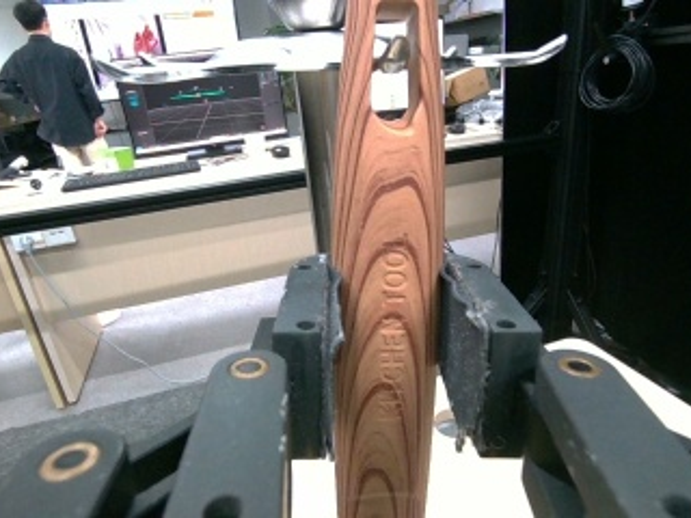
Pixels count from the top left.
Point (603, 182) — depth? Report lengths in feet. No need to be exact. Number only. -> 4
Which has the larger distance to the camera, the wooden handle @ (387, 268) or point (251, 333)? -> point (251, 333)
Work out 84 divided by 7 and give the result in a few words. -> It is 12.
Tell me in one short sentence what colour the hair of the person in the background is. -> The person's hair is black.
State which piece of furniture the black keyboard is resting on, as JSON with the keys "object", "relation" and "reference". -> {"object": "black keyboard", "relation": "on", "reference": "desk"}
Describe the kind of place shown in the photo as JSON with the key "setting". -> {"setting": "an indoor office or lab with desks and computer equipment"}
